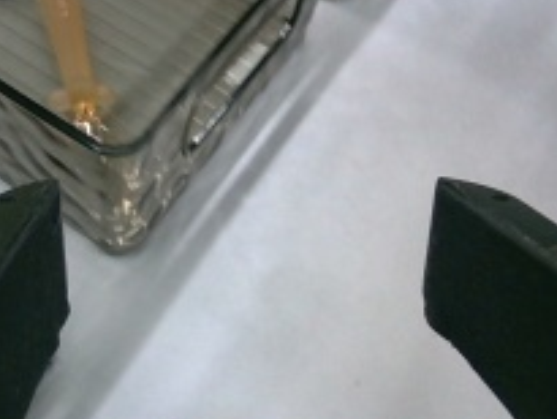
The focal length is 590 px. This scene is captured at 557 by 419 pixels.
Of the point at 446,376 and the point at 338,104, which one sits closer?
the point at 446,376

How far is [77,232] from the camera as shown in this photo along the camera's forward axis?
22.1cm

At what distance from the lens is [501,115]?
293 mm

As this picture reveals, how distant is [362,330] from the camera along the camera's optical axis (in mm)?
228

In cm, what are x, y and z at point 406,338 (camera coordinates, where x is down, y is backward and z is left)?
(4.8, -23.0, -4.6)

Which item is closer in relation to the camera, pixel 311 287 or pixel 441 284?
pixel 441 284

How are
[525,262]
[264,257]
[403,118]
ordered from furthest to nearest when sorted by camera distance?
[403,118], [264,257], [525,262]

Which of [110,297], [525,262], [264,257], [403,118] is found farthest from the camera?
[403,118]

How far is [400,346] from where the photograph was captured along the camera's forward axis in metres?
0.228

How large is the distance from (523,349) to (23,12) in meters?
0.258

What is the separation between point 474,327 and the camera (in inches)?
3.69

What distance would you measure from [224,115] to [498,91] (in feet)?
0.489

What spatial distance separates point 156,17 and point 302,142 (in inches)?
3.74

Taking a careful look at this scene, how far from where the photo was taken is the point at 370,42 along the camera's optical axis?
0.979 ft

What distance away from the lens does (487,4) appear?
0.329 metres

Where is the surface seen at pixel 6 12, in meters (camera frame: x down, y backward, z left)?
(-0.092, -0.258, 0.127)

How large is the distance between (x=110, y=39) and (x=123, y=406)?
162 mm

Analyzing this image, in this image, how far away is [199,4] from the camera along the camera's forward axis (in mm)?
286

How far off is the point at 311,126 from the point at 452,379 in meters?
0.117

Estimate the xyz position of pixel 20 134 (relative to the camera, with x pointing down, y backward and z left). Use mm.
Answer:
(-23, -176, 81)

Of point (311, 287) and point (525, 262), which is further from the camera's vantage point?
point (311, 287)

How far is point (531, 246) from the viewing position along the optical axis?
8.1cm

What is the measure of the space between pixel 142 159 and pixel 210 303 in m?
0.075
